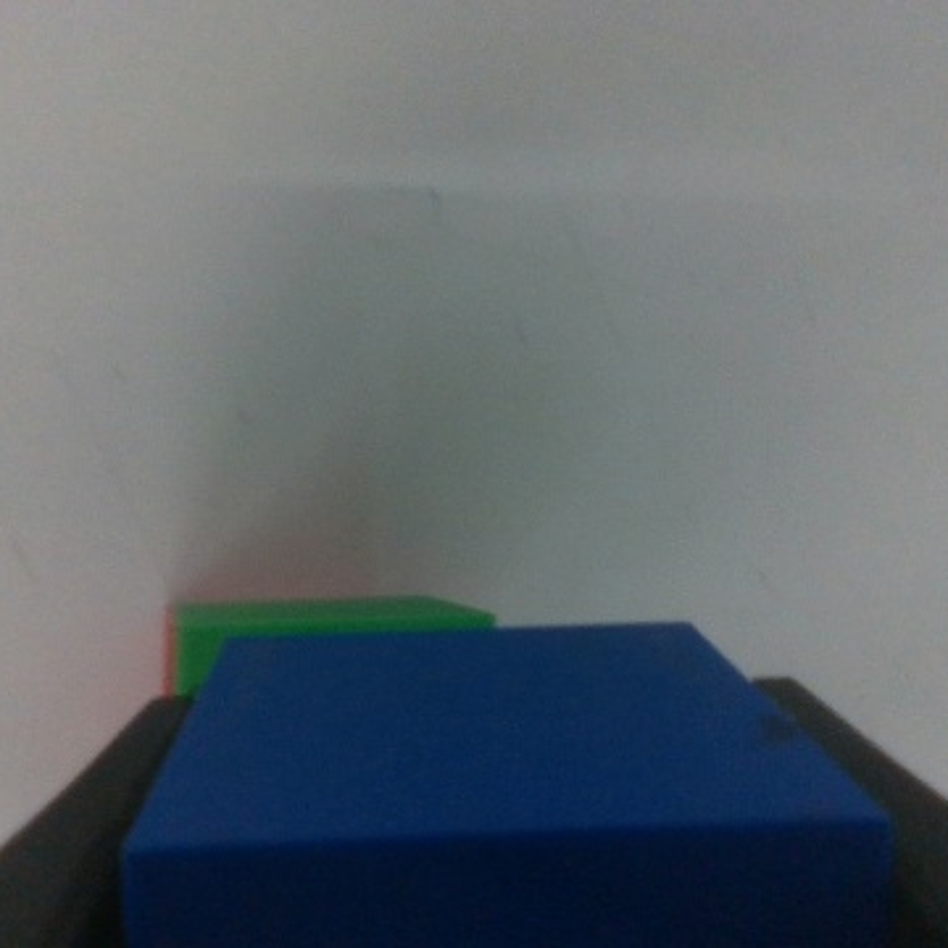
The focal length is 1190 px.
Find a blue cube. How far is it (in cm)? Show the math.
Location: (520, 788)
Endpoints: (154, 786), (854, 786)
Apparent size = 854 - 154 = 700 px
Actual size: about 5.7 cm
Depth = focal length * actual size / apparent size = 1190 * 5.7 / 700 = 9.7 cm
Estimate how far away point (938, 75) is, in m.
0.34
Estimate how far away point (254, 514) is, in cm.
28.6
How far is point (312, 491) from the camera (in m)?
0.29
